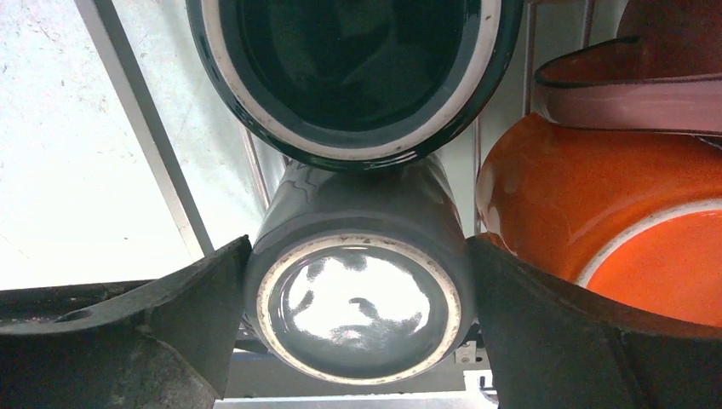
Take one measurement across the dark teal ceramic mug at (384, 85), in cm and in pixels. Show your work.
Physical span ≈ 7.2 cm
Endpoints: (214, 85), (496, 85)
Span in the image = 496 - 214 = 282 px
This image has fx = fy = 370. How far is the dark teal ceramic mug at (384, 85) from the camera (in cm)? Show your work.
Distance from the camera = focal length * physical span / span in the image = 370 * 7.2 / 282 = 9.4 cm
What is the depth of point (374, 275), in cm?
11.3
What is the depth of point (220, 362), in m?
0.113
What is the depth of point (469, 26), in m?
0.083
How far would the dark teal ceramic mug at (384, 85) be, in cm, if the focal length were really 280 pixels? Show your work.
Distance from the camera = focal length * physical span / span in the image = 280 * 7.2 / 282 = 7.1 cm
